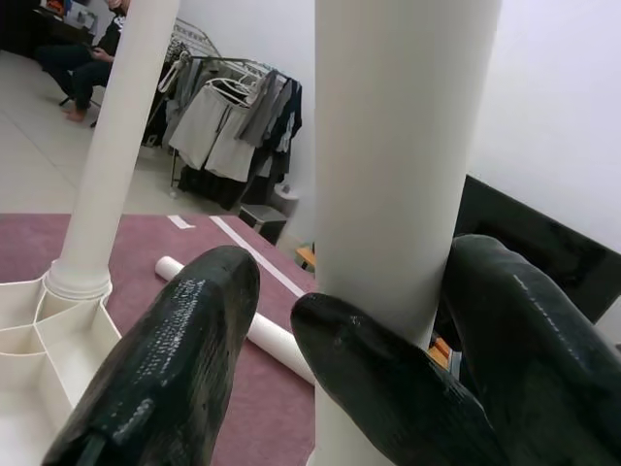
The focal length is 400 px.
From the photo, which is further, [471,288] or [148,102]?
[148,102]

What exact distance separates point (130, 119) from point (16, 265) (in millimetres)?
230

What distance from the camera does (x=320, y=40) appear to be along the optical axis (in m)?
0.073

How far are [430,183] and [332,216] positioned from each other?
22mm

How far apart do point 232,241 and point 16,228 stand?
1.070ft

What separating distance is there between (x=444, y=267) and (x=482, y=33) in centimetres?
4.8

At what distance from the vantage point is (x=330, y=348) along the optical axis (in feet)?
0.278

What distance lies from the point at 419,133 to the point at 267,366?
425 millimetres

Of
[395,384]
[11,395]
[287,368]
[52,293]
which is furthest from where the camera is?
[287,368]

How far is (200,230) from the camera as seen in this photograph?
2.334 feet

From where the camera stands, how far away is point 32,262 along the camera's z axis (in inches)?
17.72

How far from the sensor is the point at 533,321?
6.2 cm

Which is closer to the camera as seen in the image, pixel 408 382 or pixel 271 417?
pixel 408 382

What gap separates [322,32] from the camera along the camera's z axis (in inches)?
2.83

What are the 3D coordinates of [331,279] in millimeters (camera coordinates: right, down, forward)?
(4, 11, 92)

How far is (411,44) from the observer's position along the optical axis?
68 millimetres

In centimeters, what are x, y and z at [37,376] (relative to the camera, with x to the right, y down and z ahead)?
(-23.0, 11.7, 32.0)

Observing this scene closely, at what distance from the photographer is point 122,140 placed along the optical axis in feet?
1.197

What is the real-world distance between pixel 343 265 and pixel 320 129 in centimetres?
3.0

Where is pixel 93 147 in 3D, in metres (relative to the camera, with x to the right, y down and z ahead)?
(-0.207, -0.081, 0.361)

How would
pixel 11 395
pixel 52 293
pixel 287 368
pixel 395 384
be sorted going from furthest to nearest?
pixel 287 368 → pixel 52 293 → pixel 11 395 → pixel 395 384

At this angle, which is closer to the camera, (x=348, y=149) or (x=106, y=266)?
(x=348, y=149)

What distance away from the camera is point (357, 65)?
0.234 ft
